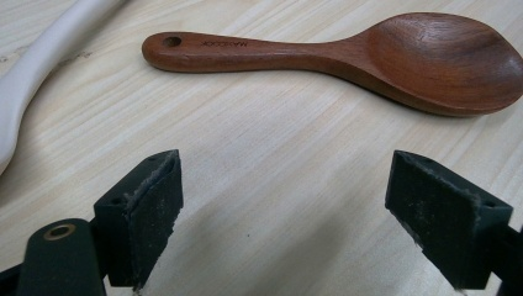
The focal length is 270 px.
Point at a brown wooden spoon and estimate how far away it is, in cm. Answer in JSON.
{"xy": [433, 59], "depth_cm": 16.5}
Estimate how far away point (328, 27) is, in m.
0.18
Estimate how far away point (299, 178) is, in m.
0.13
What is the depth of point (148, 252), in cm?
7.0
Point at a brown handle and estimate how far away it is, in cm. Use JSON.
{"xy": [179, 52], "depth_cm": 14.8}
